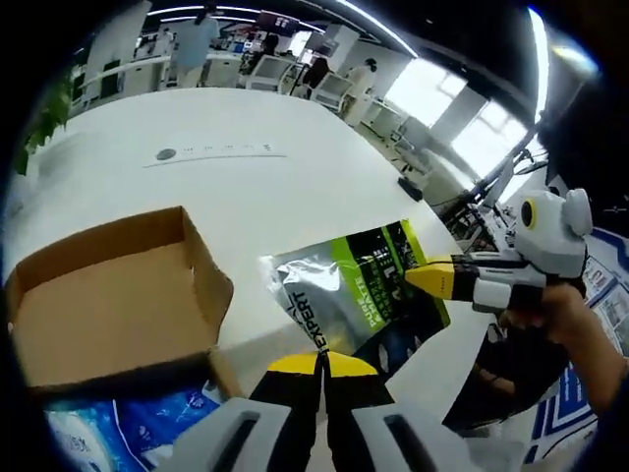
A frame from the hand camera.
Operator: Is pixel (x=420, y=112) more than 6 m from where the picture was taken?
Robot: No.
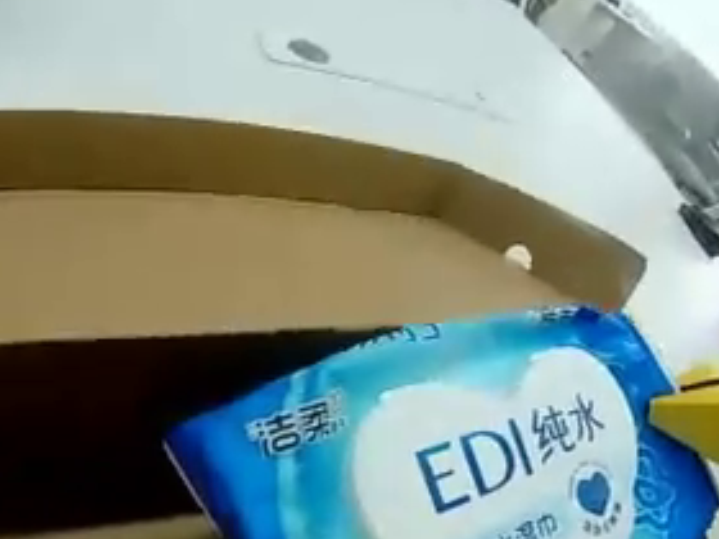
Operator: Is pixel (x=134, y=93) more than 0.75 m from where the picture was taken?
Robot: No.
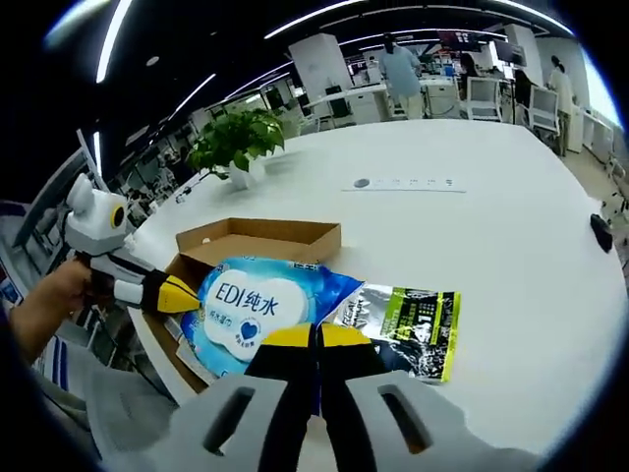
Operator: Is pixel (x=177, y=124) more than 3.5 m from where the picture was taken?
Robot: Yes.
